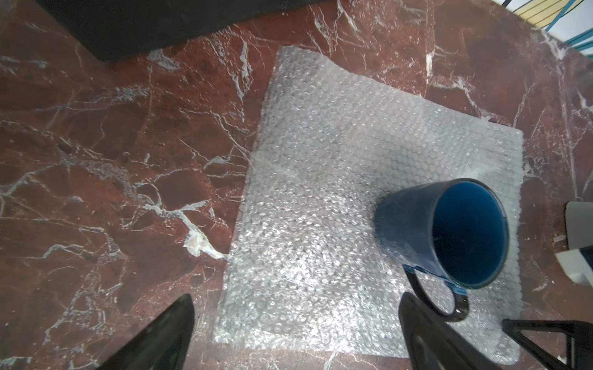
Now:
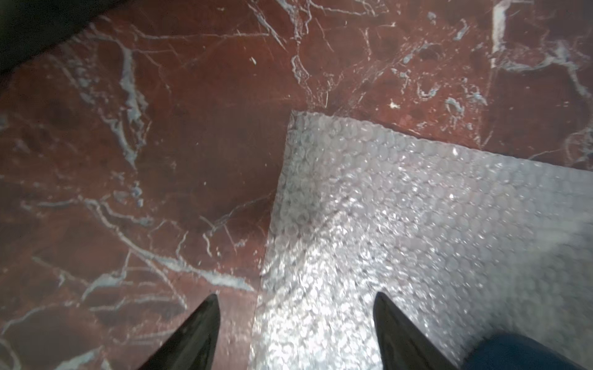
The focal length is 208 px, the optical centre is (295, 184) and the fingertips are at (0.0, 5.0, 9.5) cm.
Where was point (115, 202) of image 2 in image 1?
[229, 117]
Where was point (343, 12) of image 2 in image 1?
[353, 44]
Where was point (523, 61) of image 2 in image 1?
[442, 83]
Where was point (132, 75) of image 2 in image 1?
[246, 54]
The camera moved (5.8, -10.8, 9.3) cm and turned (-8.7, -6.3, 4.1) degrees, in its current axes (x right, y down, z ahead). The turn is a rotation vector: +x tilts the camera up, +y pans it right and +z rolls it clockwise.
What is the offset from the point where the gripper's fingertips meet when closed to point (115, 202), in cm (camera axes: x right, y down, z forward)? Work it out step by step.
In image 1: (229, 117)
Lens distortion: small
With the camera's turn undone = (229, 117) rotated by (8.7, 6.3, -4.1) degrees = (244, 87)
Shift in x = 244 - 115 = 129 px
Pixels from centre = 244 - 295 = -51 px
Depth = (focal length * move right - pixels from centre * move ahead) / shift = (208 * 5.8 - (-51) * 9.3) / 129 = (1206.4 - (-474.3)) / 129 = 1680.7 / 129 = 13.0 cm
Right of the camera = (x - centre x) * depth / focal length = (115 - 295) * 13.0 / 208 = -11.2 cm
Down from the camera = (y - centre y) * depth / focal length = (202 - 184) * 13.0 / 208 = 1.1 cm
From the fingertips = (right, down, depth) - fingertips = (-11.2, 1.1, 13.0) - (0.0, 5.0, 9.5) = (-11.2, -3.9, 3.5) cm
Would the fingertips close on that exact spot? no
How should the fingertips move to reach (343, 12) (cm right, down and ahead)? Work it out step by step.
In image 1: (353, 44)
Lens distortion: small
With the camera's turn undone = (353, 44) rotated by (8.7, 6.3, -4.1) degrees = (375, -20)
Shift in x = 375 - 343 = 32 px
Pixels from centre = 375 - 295 = 80 px
Depth = (focal length * move right - pixels from centre * move ahead) / shift = (208 * 5.8 - 80 * 9.3) / 32 = (1206.4 - 744) / 32 = 462.4 / 32 = 14.4 cm
Right of the camera: about 3.4 cm
Down from the camera: about -11.1 cm
From the fingertips = (right, down, depth) - fingertips = (3.4, -11.1, 14.4) - (0.0, 5.0, 9.5) = (3.4, -16.1, 4.9) cm
Would the fingertips close on that exact spot? no
